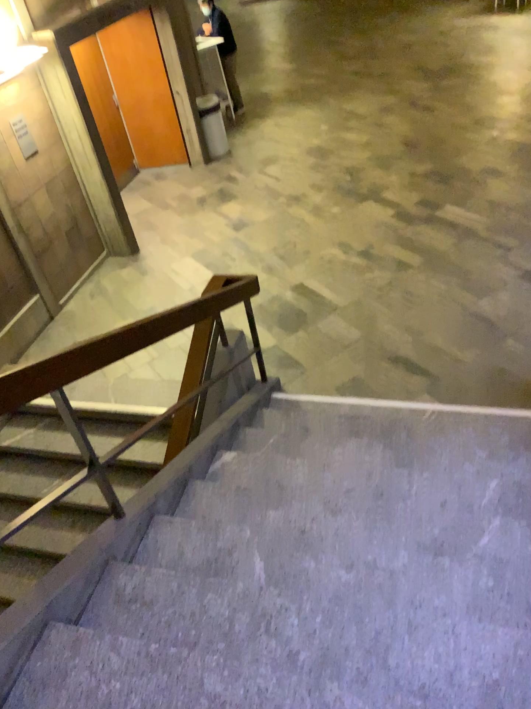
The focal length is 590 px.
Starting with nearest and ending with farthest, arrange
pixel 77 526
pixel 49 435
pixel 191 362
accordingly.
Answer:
pixel 191 362, pixel 77 526, pixel 49 435

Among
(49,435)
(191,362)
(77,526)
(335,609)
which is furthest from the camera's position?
(49,435)

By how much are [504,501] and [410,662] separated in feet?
3.35

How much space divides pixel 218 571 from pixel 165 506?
1.80 feet

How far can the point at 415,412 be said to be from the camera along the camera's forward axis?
11.8ft

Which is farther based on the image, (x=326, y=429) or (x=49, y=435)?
(x=49, y=435)

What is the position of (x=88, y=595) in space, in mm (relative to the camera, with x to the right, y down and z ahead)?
(-634, 863, 2120)

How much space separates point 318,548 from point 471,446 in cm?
118

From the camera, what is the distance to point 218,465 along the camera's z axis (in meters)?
3.07

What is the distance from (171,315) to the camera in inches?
108

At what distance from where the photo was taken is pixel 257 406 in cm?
383

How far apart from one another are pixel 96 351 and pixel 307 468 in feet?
4.12

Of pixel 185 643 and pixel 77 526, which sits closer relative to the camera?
pixel 185 643

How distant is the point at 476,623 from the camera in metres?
1.86

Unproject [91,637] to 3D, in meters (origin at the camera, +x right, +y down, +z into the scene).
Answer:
(-0.56, 0.90, 1.90)

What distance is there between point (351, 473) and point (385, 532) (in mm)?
513

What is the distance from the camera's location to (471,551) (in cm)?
222

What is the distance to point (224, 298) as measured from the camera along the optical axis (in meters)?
3.19

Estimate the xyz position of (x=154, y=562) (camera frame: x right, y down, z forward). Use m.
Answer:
(-0.43, 0.81, 2.29)

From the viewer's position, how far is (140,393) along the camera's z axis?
4.66 meters

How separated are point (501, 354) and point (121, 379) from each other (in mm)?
2955

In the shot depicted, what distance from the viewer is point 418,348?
4.40 meters

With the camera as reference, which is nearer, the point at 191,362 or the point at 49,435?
the point at 191,362
